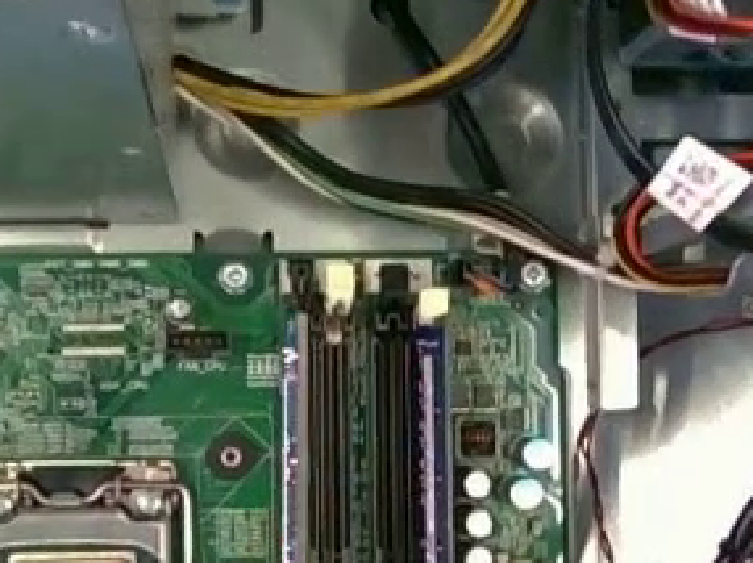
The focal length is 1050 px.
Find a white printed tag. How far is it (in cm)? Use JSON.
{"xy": [696, 185], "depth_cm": 18.3}
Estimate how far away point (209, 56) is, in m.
0.267
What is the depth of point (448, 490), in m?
0.223
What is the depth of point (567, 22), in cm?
26.7
